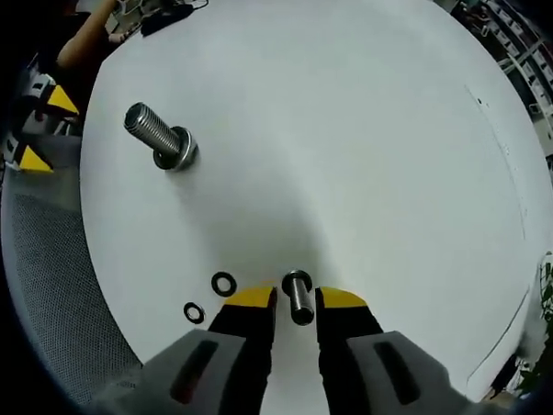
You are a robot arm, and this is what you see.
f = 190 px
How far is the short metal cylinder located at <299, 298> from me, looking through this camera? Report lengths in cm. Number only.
8.9
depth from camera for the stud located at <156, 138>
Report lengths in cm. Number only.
9.9
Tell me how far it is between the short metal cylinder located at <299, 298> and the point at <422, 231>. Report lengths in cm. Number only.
12.2
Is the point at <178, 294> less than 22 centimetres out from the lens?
Yes
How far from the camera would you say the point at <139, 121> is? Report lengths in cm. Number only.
8.0
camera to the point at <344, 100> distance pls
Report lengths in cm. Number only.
14.7
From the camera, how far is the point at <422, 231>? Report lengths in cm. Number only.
12.9
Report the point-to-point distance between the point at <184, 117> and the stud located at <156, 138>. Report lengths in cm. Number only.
6.8
